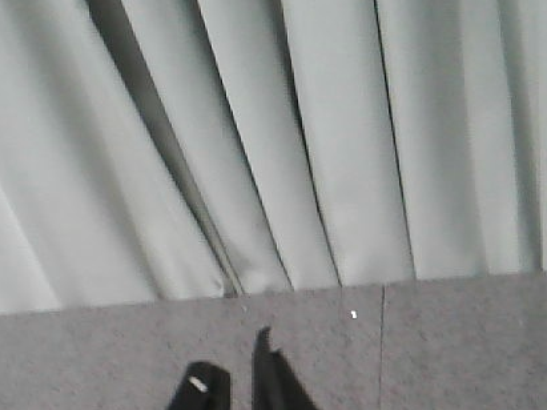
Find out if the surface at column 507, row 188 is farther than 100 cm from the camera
No.
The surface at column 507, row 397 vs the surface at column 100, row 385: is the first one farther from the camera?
No.
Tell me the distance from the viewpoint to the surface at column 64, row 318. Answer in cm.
69.2
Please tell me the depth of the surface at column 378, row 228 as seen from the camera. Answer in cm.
61.4
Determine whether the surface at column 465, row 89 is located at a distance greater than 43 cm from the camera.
Yes.
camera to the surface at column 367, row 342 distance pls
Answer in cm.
55.1
